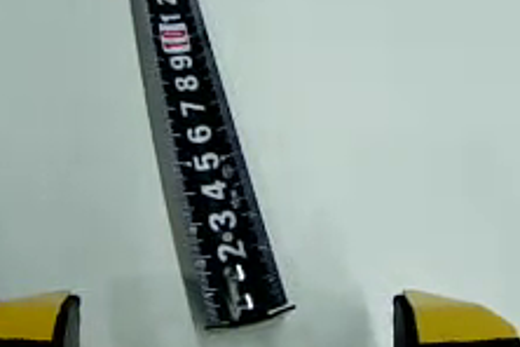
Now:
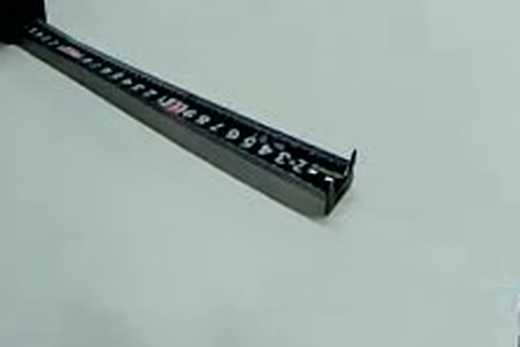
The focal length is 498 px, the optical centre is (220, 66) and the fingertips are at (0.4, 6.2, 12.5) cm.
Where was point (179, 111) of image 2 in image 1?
[173, 50]
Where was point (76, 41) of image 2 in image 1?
out of view
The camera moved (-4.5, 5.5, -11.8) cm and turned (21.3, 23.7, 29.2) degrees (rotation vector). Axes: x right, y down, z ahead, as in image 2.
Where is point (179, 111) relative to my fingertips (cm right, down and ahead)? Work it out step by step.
Same point in image 1: (173, 50)
Lens distortion: small
Corrected for the turn = (173, 50) rotated by (-21.3, -23.7, -29.2) degrees = (-10, 340)
Parallax in y = 340 − 111 = 229 px
Pixels from centre = 340 − 66 = 274 px
Depth = (focal length × move down − pixels from centre × move ahead) ÷ parallax = (498 × 5.5 − 274 × (-11.8)) ÷ 229 = (2739 − (-3233.2)) ÷ 229 = 5972.2 ÷ 229 = 26.1 cm
Right of the camera = (x − centre x) × depth ÷ focal length = (179 − 220) × 26.1 ÷ 498 = -2.1 cm
Down from the camera = (y − centre y) × depth ÷ focal length = (111 − 66) × 26.1 ÷ 498 = 2.4 cm
Offset = (right, down, depth) − fingertips = (-2.1, 2.4, 26.1) − (0.4, 6.2, 12.5) = (-2.5, -3.8, 13.6) cm
Would closing now pinch that exact spot? no
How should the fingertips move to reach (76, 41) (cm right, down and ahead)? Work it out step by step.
Same point in image 1: out of view, so can't triangulate
Depth by eye ≈ 33.1 cm
Right of the camera ≈ -9.9 cm
Down from the camera ≈ -1.7 cm
Offset = (right, down, depth) − fingertips = (-9.9, -1.7, 33.1) − (0.4, 6.2, 12.5) = (-10.3, -7.9, 20.6) cm
Would closing now pinch that exact spot? no
